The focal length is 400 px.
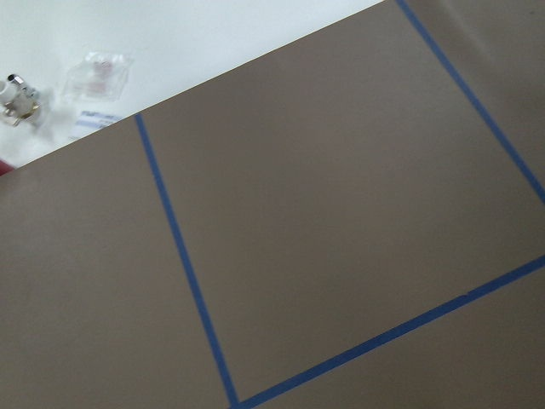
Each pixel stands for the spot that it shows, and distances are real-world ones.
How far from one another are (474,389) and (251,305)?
24.4 cm

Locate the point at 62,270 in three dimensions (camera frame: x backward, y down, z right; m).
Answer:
(-0.498, 0.081, -0.265)

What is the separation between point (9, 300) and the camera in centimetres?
49.5

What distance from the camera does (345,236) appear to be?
462 mm

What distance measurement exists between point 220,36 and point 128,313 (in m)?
0.488

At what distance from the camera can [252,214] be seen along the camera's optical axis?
0.487m

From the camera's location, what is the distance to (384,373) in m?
0.410

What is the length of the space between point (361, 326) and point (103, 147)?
16.18 inches

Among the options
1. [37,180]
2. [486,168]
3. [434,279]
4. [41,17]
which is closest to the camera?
[434,279]

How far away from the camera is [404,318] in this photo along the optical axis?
0.425 meters

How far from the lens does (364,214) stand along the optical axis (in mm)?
467

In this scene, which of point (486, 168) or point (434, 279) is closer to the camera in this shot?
point (434, 279)

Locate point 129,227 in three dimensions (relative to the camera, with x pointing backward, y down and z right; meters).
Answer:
(-0.504, 0.028, -0.183)

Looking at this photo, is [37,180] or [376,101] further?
[37,180]

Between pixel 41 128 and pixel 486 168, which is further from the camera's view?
pixel 41 128

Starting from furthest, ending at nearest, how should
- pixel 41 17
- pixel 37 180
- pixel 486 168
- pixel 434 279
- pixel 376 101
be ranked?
1. pixel 41 17
2. pixel 37 180
3. pixel 376 101
4. pixel 486 168
5. pixel 434 279

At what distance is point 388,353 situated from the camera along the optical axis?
41.6 centimetres

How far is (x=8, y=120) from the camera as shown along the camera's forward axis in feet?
2.164

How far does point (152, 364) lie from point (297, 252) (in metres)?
0.206

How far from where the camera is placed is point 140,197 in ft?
1.694

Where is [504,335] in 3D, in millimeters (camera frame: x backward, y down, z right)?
(-406, 133, 239)

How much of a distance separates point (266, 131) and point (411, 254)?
238 mm

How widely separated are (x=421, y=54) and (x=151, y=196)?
15.95 inches
